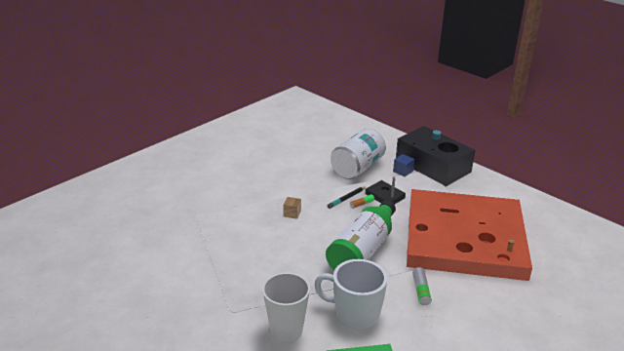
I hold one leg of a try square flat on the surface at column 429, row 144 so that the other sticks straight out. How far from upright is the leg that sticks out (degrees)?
0
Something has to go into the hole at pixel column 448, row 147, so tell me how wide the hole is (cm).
4.4
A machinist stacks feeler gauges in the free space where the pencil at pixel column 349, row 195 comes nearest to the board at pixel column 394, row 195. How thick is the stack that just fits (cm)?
0.7
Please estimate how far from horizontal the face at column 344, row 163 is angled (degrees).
90
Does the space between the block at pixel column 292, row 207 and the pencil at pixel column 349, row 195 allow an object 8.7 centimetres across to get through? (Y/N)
N
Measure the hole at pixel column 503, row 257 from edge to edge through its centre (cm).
2.2
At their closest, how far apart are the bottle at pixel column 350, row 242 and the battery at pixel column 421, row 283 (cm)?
7.3
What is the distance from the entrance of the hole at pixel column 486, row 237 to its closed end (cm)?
1.9
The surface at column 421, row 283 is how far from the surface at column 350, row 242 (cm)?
13.4
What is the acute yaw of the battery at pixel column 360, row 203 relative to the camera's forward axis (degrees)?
58
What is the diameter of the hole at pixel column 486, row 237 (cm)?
3.1
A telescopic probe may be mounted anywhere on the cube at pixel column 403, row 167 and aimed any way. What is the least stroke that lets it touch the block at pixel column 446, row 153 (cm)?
0.7
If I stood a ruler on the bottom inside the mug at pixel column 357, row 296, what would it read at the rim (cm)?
7.4
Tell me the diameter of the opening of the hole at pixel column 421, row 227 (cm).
2.3
